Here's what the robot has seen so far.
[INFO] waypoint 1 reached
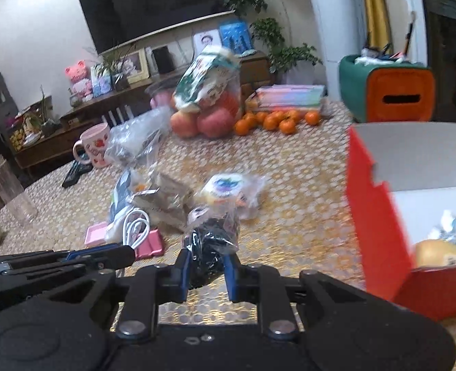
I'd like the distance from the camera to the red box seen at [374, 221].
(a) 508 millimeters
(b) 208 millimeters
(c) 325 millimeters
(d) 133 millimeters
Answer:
b
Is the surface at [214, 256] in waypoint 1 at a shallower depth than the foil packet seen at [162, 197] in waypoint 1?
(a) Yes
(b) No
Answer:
a
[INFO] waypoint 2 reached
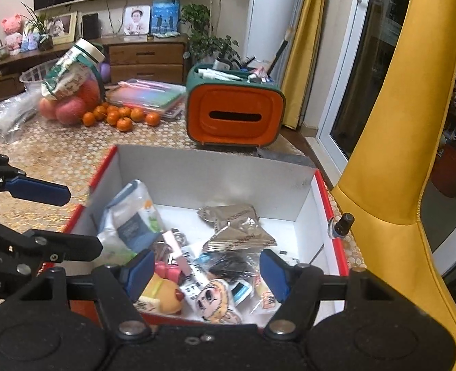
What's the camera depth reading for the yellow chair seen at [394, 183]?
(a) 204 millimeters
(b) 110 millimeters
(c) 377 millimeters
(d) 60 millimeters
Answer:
c
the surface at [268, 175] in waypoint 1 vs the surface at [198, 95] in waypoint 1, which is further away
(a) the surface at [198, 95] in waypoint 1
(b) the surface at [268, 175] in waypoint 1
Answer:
a
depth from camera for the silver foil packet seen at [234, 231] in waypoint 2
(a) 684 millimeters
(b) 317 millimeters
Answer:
b
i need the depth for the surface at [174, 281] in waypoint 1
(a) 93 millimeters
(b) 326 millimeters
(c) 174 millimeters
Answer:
a
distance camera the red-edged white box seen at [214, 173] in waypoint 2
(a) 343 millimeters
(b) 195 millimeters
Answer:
a
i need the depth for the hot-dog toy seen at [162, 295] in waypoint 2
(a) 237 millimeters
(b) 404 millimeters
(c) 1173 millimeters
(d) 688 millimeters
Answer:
a
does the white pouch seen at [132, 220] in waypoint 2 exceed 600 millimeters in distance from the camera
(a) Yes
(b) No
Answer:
b
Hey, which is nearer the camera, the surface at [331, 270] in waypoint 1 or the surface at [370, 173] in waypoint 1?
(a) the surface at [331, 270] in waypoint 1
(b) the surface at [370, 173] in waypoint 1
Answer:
b
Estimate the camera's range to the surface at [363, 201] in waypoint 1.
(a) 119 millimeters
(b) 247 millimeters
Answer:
b
